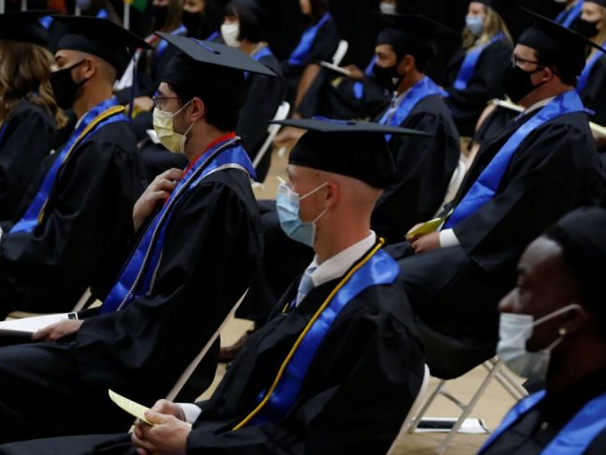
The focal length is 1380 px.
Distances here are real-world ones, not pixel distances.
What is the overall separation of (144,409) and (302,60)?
30.4 ft

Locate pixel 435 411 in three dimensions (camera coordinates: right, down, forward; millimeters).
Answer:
(577, 805, 6038)

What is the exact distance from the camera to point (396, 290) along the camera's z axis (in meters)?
3.14

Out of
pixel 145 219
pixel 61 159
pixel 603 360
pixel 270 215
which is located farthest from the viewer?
pixel 270 215

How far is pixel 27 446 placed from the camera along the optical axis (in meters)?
3.46

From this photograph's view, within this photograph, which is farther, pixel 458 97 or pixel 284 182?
pixel 458 97

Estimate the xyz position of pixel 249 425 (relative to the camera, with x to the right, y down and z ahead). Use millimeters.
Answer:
(-123, 454, 3179)

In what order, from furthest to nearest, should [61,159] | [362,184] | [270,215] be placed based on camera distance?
[270,215] > [61,159] > [362,184]

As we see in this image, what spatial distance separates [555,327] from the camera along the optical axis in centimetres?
237

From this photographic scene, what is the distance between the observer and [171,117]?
423 centimetres

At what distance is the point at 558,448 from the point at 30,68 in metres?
4.24

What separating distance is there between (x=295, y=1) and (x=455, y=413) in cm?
1087

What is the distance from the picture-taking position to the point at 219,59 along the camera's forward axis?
4.19 m

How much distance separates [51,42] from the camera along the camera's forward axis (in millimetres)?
12632

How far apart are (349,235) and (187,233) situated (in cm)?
81

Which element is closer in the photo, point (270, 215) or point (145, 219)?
point (145, 219)

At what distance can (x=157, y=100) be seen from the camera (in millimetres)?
4299

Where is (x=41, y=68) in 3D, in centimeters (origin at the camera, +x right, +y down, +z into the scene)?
(-116, -70, 609)

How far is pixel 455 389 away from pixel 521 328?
4021 millimetres

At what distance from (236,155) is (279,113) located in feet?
14.1

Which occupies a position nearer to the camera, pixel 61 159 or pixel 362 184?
pixel 362 184

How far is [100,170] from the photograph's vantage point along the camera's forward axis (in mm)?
4885

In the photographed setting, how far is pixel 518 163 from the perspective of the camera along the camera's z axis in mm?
5280
